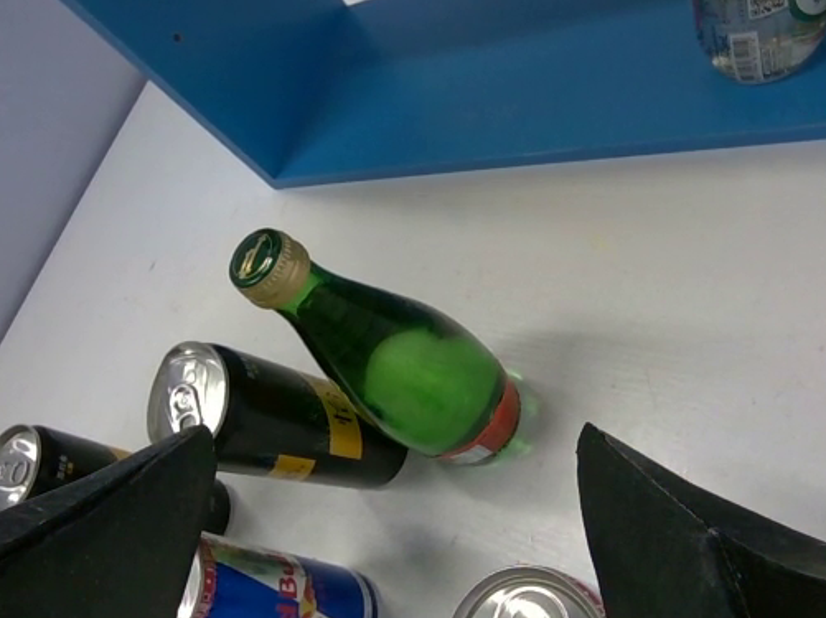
**How much lateral travel brings the tool tip in line with the free can near column 258, row 605, in cm? Answer in a sentence.**
The lateral shift required before the jaws line up with the free can near column 258, row 605 is 6.4 cm to the left.

**Measured only along the gripper's pointing direction, how far away from the fingertips is the free can near column 258, row 605, in cm? Answer in a sentence.**
Projected onto the approach axis, the distance from the fingertips to the free can near column 258, row 605 comes to 1.8 cm.

